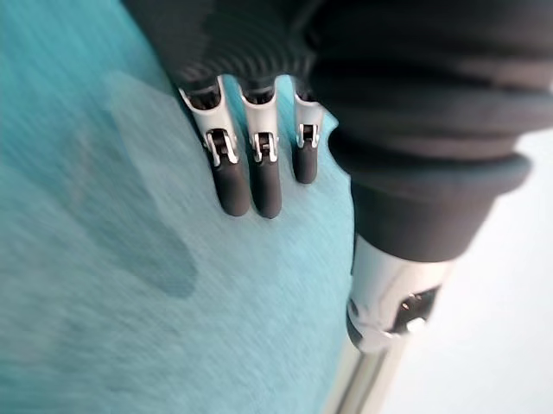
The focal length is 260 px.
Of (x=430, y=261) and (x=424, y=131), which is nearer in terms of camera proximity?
(x=424, y=131)

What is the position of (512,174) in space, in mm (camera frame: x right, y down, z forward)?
(46, -8, 53)

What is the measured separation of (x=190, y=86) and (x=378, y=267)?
0.117 m

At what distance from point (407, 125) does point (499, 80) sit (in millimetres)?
16

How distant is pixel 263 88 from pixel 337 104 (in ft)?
0.242

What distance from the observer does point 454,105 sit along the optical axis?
0.047 meters

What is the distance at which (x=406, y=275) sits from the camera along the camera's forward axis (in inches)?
3.81

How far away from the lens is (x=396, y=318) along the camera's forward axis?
0.380 ft

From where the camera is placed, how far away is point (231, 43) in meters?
0.069

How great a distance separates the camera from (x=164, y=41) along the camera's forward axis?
7.5 centimetres

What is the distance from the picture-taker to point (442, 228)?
63 millimetres

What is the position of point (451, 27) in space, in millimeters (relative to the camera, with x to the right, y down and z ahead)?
(28, -31, 44)

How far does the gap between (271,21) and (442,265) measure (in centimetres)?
9.4

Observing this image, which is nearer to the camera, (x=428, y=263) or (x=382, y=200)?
(x=382, y=200)

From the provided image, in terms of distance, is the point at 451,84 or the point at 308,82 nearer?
the point at 451,84

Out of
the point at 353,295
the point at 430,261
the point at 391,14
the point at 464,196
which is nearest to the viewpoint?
the point at 391,14

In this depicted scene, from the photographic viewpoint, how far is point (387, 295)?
0.354 ft

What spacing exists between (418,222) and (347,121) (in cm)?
3.0

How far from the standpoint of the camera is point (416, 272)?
9.6 cm

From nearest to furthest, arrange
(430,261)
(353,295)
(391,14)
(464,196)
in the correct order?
(391,14) < (464,196) < (430,261) < (353,295)

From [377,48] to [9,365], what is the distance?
232mm

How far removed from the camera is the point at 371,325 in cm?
12.6

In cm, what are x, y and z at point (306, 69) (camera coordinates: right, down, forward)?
(0.5, -3.5, 6.3)
